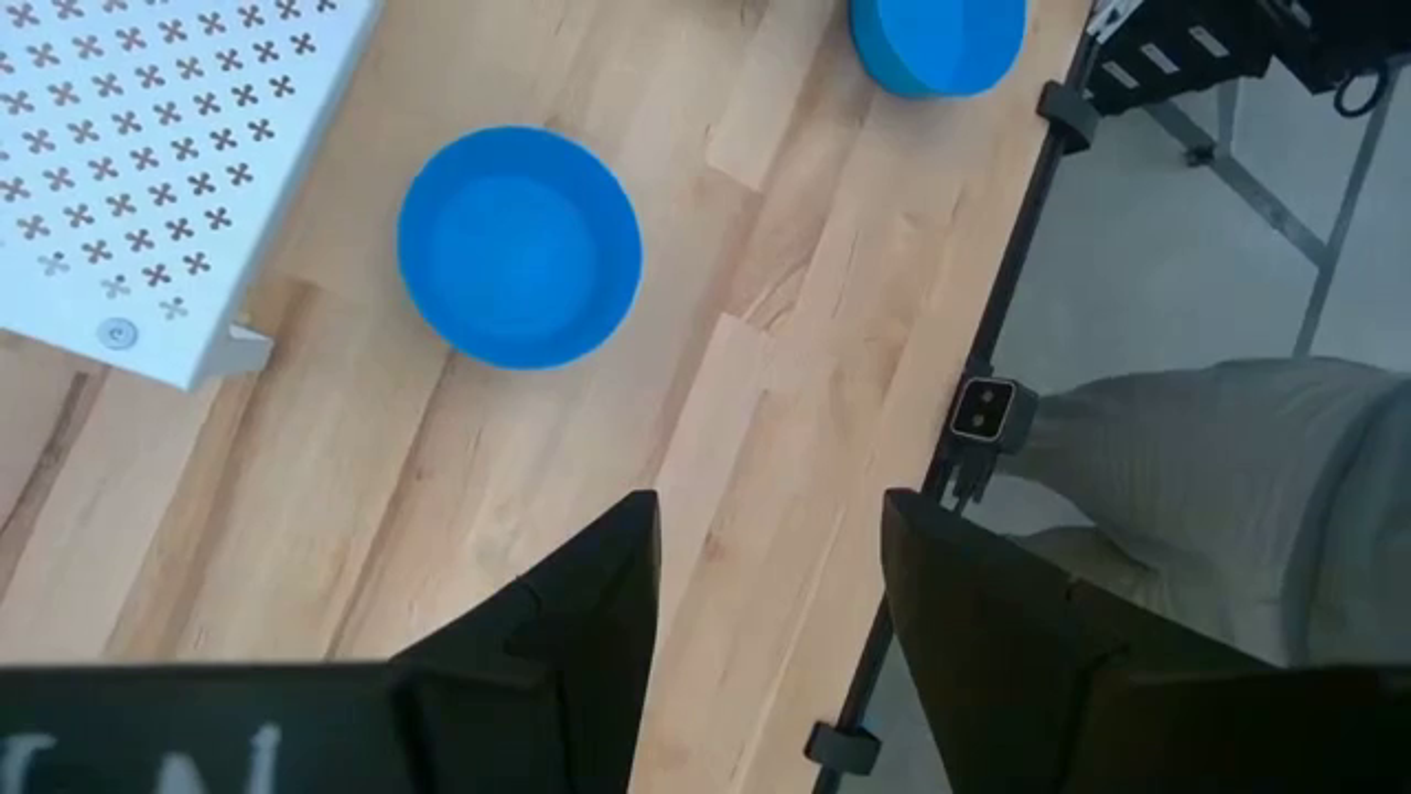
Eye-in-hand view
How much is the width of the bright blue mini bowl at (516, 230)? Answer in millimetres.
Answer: It's about 119 mm across.
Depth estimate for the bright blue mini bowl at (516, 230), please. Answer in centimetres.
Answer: About 39.4 cm.
